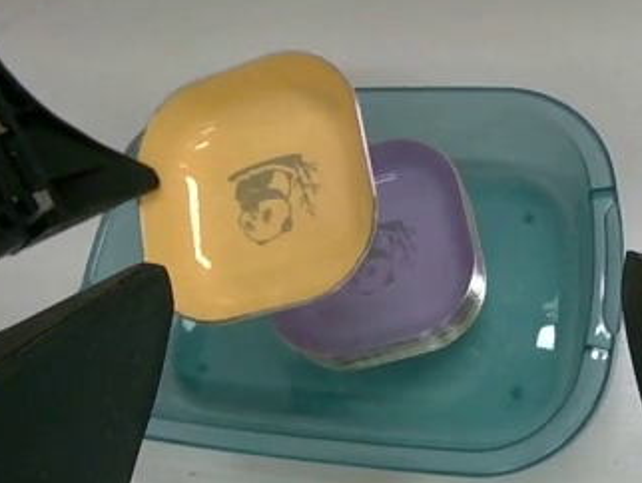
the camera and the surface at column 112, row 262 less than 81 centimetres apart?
yes
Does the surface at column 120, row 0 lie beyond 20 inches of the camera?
yes
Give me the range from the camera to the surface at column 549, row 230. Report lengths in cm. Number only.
55
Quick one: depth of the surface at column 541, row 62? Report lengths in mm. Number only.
607
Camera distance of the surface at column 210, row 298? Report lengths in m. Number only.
0.46
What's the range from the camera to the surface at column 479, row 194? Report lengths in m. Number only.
0.58
